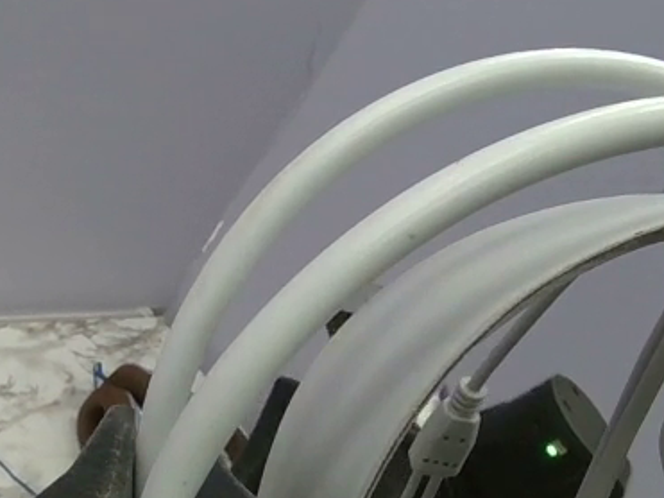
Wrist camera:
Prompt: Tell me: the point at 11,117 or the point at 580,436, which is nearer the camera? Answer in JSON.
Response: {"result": "point at 580,436"}

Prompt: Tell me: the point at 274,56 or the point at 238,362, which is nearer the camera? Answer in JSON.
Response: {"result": "point at 238,362"}

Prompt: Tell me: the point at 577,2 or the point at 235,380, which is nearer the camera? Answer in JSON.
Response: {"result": "point at 235,380"}

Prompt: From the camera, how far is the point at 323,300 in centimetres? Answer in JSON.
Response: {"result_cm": 9.7}

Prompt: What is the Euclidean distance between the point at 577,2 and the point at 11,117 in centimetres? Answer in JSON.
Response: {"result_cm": 55.3}

